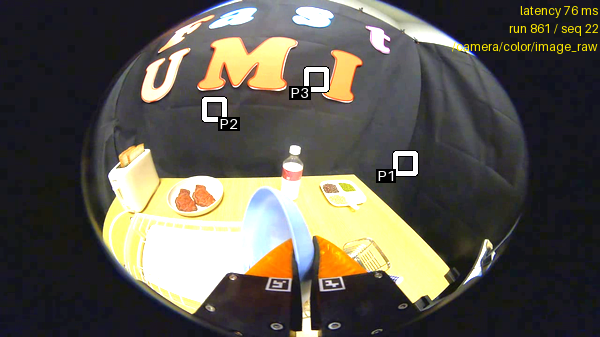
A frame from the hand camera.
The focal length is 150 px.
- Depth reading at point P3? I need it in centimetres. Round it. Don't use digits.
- forty-eight centimetres
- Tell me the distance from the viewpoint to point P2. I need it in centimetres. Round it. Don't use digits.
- forty-four centimetres
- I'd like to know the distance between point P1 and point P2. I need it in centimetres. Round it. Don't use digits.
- one hundred centimetres
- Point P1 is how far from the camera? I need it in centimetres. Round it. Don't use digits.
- seventy-six centimetres
